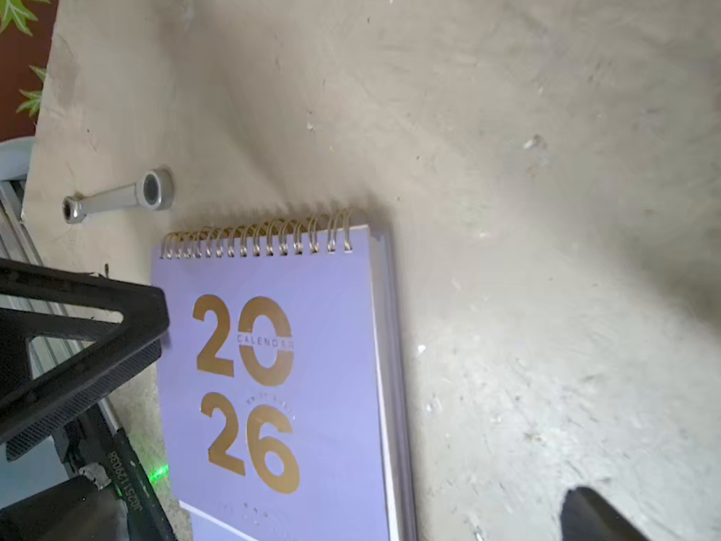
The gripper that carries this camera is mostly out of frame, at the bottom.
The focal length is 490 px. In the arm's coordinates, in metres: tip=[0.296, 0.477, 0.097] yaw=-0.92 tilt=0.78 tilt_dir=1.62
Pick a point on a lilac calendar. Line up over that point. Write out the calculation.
Lilac calendar: pixel (280, 378)
Going straight down, the gripper lands at: (503, 396)
Gap right in the picture ~ -0.091 m
Gap up in the picture ~ -0.010 m, ignoring height (the point only appears above the landing spot because of the viewpoint)
Picture right, in the arm's axes = (cos(yaw), sin(yaw)) = (cos(-0.92), sin(-0.92)) = (0.606, -0.796)
Picture up, in the arm's axes = (-sin(yaw), cos(yaw)) = (0.796, 0.606)
Move = gap right * picture right + gap up * picture up = -0.091 * (0.606, -0.796) + (-0.010) * (0.796, 0.606) = (-0.063, 0.066) m
Goal = tip + move = (0.296, 0.477) + (-0.063, 0.066) = (0.233, 0.543) m
Distance to move = sqrt((-0.063)**2 + 0.066**2) = 0.091 m
Already lined up (within 0.02 m)? 0.091 >= 0.02, so no
